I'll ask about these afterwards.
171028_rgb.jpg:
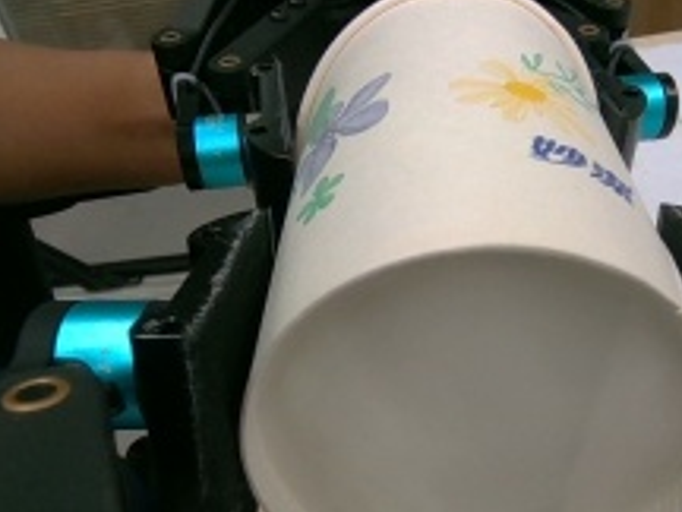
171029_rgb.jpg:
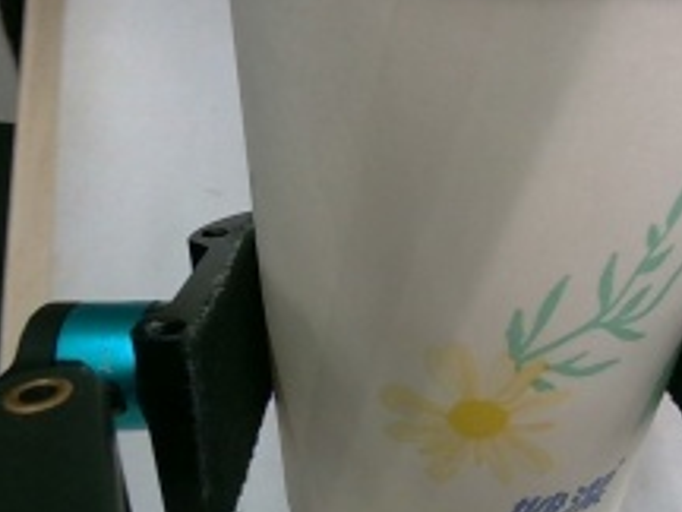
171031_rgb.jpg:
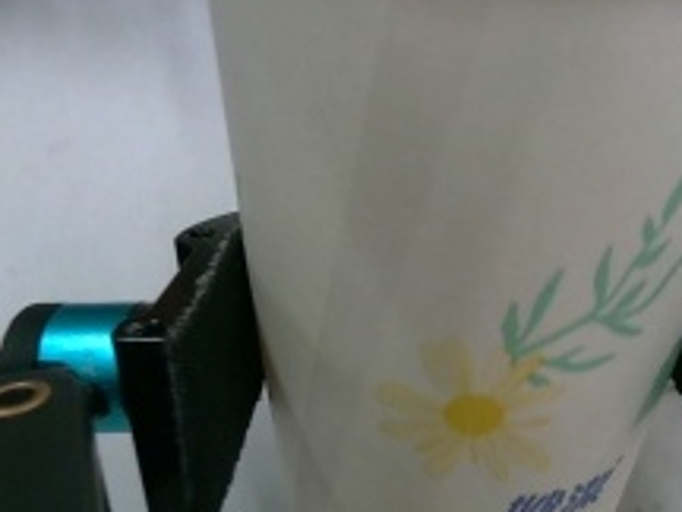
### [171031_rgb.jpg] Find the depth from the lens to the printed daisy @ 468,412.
2.7 inches

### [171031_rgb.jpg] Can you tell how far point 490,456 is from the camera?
2.8 inches

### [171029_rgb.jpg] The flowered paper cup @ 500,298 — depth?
2.5 inches

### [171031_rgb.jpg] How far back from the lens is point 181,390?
2.9 inches

